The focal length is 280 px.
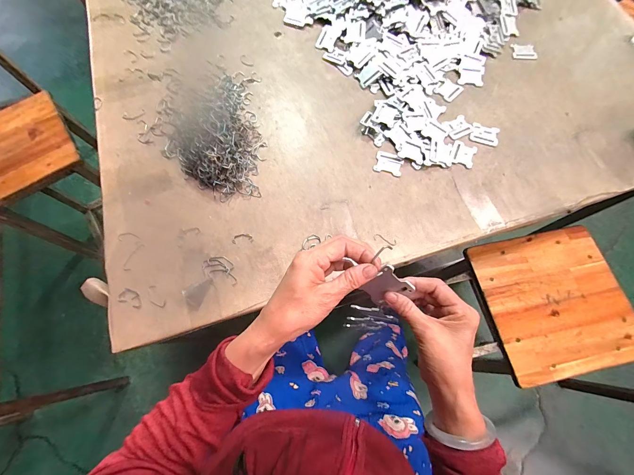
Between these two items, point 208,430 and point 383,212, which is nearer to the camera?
point 208,430

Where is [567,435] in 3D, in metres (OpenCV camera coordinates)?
(0.992, 0.784, 1.119)

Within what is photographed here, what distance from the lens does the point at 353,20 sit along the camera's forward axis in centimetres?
62.3

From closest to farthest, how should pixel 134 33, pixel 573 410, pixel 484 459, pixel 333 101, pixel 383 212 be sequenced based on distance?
pixel 484 459 < pixel 383 212 < pixel 333 101 < pixel 134 33 < pixel 573 410

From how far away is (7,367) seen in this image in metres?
1.101

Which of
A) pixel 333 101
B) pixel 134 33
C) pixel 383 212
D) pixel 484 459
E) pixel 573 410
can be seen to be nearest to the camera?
pixel 484 459

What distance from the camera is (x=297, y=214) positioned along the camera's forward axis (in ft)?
1.645

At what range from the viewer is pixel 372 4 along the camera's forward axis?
0.609 m

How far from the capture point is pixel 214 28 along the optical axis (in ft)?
2.146

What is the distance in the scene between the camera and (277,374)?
51.7 centimetres

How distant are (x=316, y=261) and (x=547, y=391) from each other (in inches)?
55.45

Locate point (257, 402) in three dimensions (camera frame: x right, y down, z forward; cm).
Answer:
(-9.5, 26.6, 45.5)

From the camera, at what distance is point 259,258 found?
472 millimetres

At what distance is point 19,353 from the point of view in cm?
112.1

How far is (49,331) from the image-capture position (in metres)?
1.155

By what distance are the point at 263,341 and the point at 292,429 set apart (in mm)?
207

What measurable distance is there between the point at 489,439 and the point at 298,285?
0.237 m

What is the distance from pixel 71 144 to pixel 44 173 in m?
0.097

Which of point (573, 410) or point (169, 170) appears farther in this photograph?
point (573, 410)

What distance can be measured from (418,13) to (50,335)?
1.670 metres

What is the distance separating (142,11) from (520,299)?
42.62 inches

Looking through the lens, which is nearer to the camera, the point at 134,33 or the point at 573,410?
the point at 134,33

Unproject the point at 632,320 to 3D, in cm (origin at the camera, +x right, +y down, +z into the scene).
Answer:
(65.4, 17.3, 58.6)
